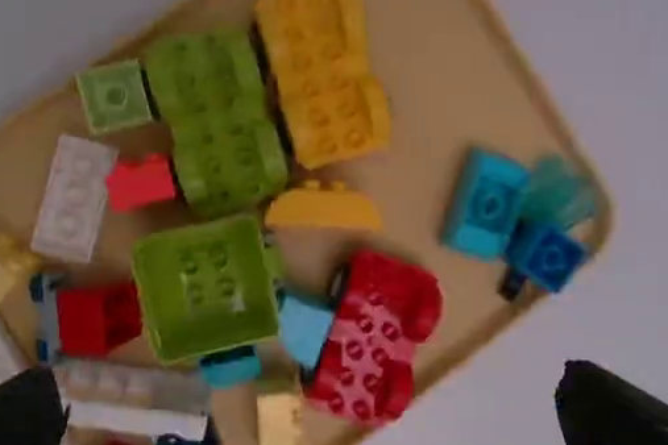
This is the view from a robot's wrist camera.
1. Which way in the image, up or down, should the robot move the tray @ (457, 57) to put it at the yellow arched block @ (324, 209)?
down
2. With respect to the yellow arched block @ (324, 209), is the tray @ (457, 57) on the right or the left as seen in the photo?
right
